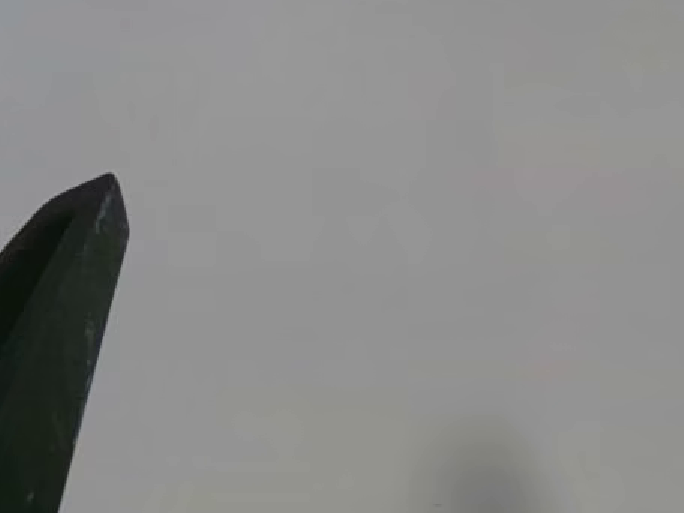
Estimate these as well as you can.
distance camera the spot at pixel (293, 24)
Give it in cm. 32.0cm.
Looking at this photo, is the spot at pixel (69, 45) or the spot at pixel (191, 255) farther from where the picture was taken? The spot at pixel (69, 45).
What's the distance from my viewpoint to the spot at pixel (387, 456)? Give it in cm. 20.2cm.
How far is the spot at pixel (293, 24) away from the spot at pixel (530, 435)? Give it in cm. 17.3cm.
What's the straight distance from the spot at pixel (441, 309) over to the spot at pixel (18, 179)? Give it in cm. 12.6cm.
